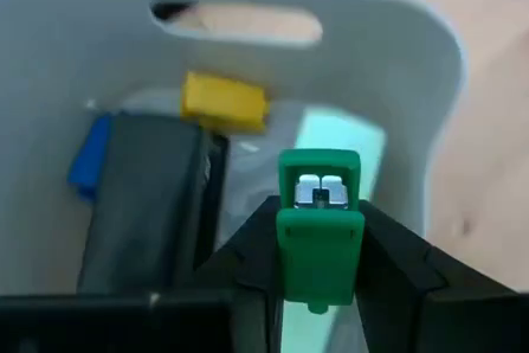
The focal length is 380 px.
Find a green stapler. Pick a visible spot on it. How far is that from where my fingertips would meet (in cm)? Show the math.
Where the fingertips would meet: pixel (313, 211), depth ≈ 11.0 cm
Green stapler: pixel (318, 211), depth ≈ 7.6 cm
Forward = object depth - fingertip depth = 7.6 - 11.0 = -3.4 cm
Right of the fingertips ≈ -0.2 cm
Down from the fingertips ≈ -0.6 cm
Distance = sqrt(forward^2 + right^2 + down^2) = sqrt((-3.4)^2 + (-0.2)^2 + (-0.6)^2) = 3.5 cm
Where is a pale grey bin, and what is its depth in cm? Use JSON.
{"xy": [434, 81], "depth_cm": 11.8}
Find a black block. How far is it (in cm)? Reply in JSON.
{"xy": [143, 199], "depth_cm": 11.7}
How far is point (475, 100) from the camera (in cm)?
19.0
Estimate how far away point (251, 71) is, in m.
0.158
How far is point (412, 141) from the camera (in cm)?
13.1
